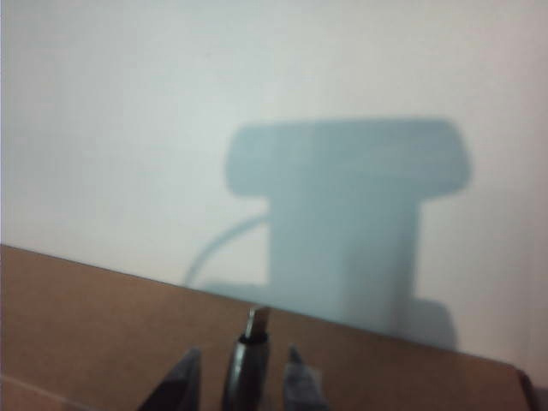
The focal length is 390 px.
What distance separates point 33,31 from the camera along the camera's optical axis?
16.5 centimetres

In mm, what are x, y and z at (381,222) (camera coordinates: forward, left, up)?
(138, -36, -6)

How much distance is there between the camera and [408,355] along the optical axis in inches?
5.38

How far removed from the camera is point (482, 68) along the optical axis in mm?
117

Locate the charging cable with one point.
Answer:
(246, 365)

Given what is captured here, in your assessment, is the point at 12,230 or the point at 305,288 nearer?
the point at 305,288

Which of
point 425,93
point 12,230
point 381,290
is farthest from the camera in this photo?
point 12,230

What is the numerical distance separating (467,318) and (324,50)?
104mm

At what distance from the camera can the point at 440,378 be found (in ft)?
0.414

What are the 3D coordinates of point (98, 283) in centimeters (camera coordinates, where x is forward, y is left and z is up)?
(17.1, 8.0, -3.4)

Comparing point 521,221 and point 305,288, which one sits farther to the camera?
point 305,288

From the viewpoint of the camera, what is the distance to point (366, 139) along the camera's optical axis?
0.133 meters

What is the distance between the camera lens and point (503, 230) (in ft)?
0.414

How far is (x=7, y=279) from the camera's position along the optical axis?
0.169 m

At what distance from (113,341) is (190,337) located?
0.025m

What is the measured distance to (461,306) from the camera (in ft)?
0.448

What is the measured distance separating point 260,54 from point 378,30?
0.132 ft

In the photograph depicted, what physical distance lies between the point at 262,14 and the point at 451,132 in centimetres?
7.4
